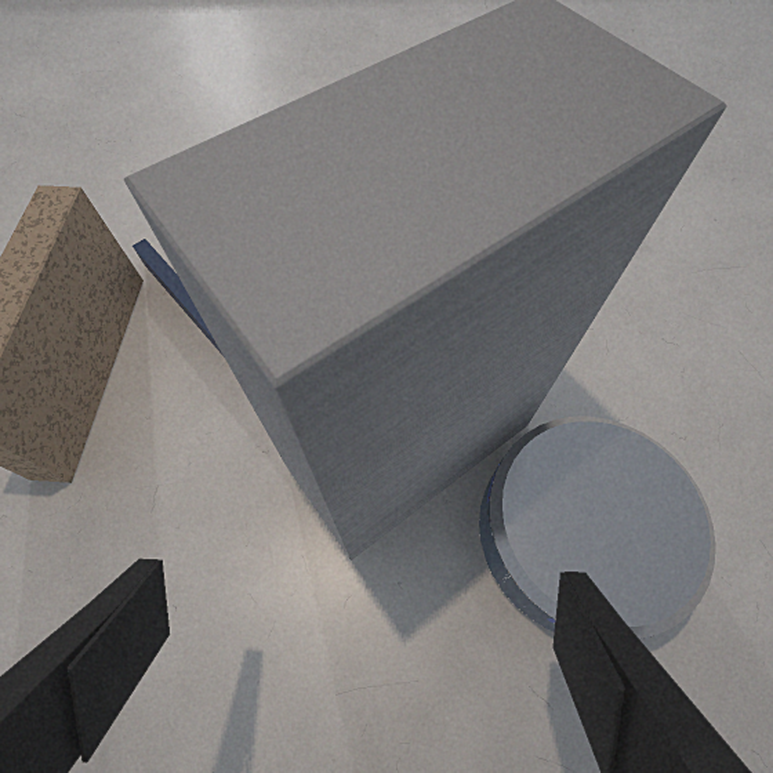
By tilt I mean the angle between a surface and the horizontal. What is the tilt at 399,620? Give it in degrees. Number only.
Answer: 0
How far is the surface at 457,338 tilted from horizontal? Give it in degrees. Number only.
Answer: 90
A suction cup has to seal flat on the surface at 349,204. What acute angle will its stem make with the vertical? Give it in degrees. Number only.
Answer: 0
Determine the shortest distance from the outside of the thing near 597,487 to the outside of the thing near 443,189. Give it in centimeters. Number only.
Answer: 0.7
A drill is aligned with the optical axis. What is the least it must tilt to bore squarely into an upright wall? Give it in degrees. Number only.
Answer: 63
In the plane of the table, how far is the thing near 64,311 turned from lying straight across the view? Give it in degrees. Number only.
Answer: 86
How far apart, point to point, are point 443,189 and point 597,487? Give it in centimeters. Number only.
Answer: 14.9
